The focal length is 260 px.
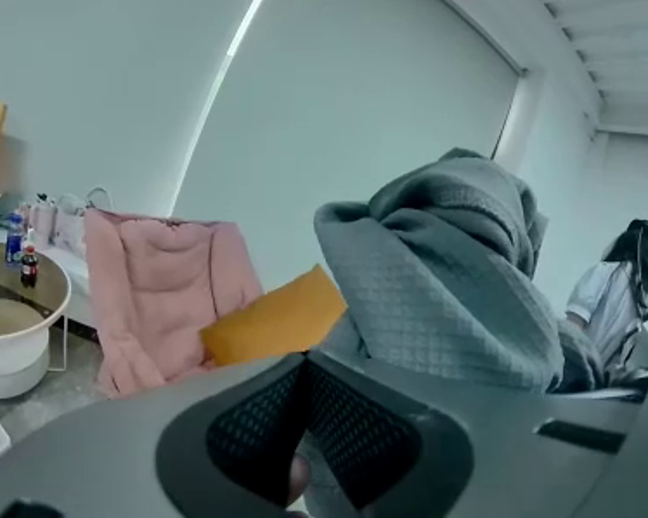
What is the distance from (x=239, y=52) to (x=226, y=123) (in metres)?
0.351

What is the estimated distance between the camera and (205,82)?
96.0cm

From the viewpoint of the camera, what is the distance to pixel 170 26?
2.618 feet

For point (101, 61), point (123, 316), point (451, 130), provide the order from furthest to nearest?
1. point (451, 130)
2. point (101, 61)
3. point (123, 316)

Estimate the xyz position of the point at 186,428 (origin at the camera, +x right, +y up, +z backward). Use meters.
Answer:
(-0.033, -0.043, -0.054)

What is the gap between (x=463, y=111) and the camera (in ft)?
4.732

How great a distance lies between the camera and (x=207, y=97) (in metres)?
0.991

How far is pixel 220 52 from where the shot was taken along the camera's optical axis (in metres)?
0.924

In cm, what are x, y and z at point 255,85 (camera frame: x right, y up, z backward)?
(-30.8, 80.7, -103.5)

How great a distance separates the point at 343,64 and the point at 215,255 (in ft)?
3.687

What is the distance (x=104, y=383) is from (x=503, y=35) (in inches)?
106.98

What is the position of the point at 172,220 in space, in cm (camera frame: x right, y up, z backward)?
(-53.7, 12.9, -83.0)

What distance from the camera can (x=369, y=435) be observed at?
0.075 metres

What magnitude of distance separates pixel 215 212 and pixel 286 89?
70.1cm

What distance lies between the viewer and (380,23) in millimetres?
1086

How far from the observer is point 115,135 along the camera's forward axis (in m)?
0.923

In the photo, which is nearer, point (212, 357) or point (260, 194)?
point (212, 357)

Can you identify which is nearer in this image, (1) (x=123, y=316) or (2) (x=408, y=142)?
(1) (x=123, y=316)

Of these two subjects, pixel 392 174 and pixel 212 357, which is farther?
pixel 392 174

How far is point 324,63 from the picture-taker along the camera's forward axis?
1093mm

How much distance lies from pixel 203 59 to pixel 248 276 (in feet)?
3.321

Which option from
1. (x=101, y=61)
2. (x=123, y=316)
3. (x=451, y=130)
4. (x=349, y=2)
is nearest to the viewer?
(x=123, y=316)

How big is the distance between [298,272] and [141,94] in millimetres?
1239
